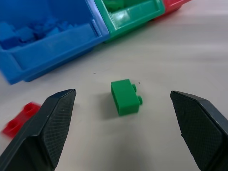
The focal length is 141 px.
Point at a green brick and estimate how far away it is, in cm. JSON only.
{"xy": [124, 96], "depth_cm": 12.5}
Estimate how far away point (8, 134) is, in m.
0.10
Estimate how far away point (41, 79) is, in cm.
16.7
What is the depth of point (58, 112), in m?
0.07
